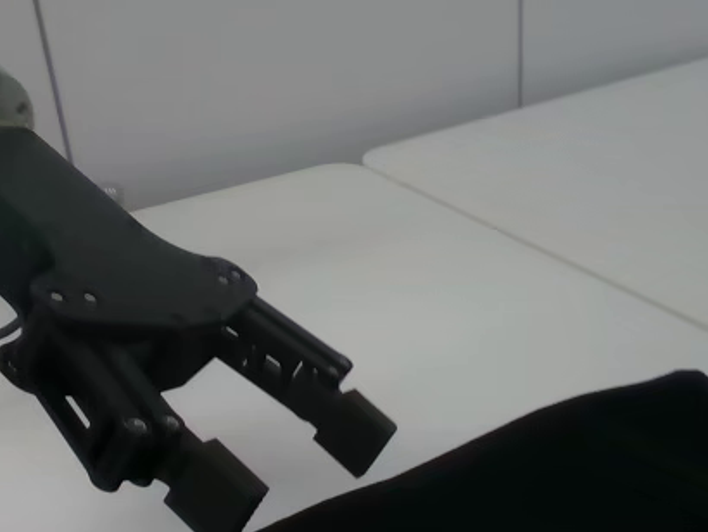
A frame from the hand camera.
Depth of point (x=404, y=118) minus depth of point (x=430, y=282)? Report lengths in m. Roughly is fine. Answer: Roughly 0.28 m.
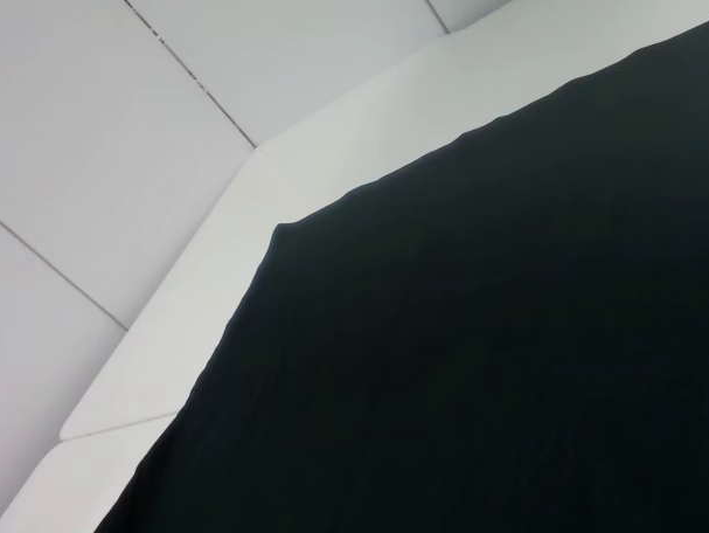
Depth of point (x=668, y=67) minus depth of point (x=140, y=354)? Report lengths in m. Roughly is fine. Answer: Roughly -0.30 m.
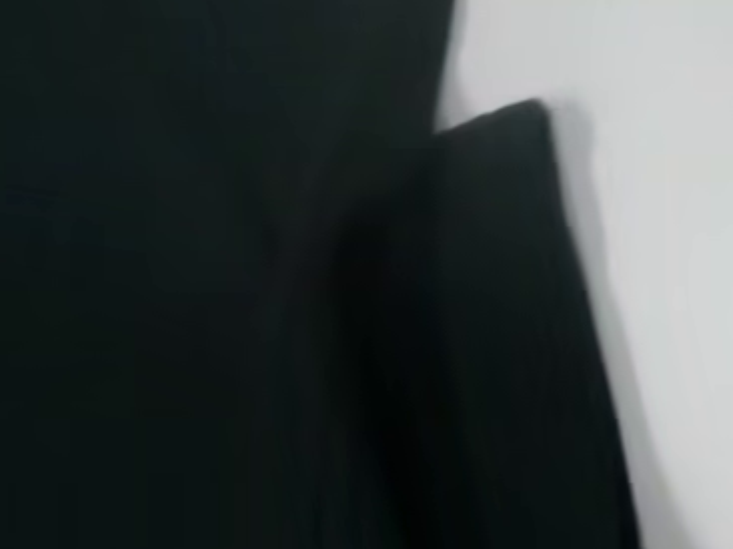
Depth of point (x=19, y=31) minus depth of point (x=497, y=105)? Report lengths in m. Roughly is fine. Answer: Roughly 0.09 m.
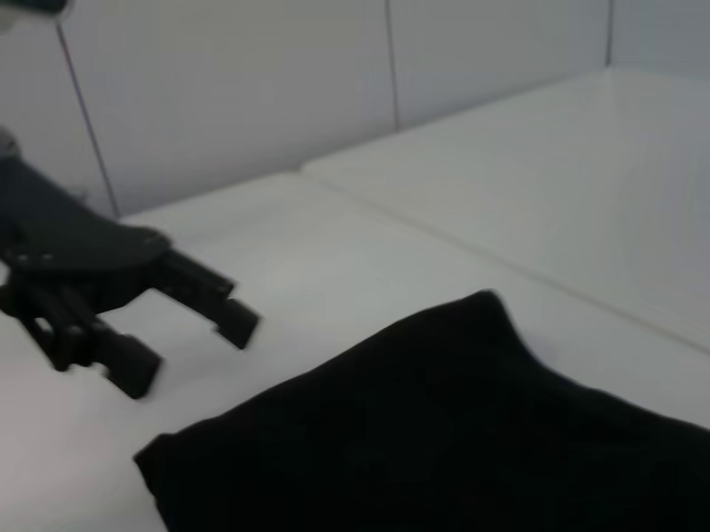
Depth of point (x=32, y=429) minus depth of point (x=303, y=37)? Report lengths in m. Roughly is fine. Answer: Roughly -0.38 m.
